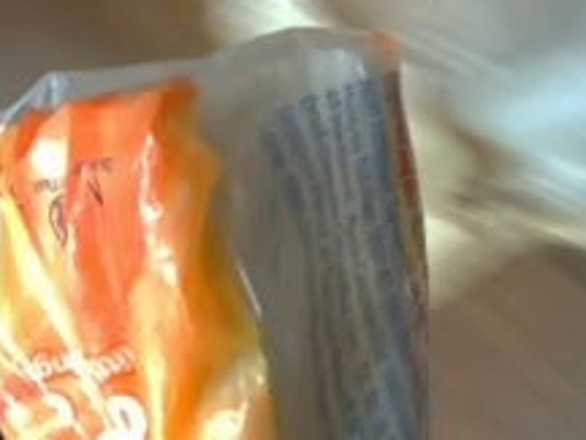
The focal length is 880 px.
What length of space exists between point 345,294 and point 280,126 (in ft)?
0.05

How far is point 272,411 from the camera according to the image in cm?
7.1

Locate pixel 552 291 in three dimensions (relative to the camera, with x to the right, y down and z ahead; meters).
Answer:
(0.065, 0.018, 0.216)

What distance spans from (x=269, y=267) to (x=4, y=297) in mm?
31

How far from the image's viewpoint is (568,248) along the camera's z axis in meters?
0.21

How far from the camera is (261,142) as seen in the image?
76 millimetres

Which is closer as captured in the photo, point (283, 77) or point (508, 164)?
point (283, 77)

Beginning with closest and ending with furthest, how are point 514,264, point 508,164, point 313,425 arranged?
point 313,425 → point 508,164 → point 514,264

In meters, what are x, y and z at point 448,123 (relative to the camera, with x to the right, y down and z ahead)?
(0.036, -0.022, 0.206)

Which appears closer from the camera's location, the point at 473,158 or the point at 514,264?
the point at 473,158

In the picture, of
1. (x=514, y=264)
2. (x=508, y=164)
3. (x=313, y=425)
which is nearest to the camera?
(x=313, y=425)

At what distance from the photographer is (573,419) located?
8.34 inches

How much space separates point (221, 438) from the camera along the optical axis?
71 millimetres

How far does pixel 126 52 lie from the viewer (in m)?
0.39

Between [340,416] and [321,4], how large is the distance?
17.2cm

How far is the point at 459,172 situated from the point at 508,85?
26 mm

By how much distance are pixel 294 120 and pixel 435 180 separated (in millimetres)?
139

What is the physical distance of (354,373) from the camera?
0.08 meters

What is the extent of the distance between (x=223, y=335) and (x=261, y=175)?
1.4 cm

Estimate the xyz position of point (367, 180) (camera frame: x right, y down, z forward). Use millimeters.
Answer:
(7, -4, 84)

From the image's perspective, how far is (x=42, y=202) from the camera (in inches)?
3.23

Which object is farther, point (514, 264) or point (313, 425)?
point (514, 264)

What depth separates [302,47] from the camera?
85 millimetres
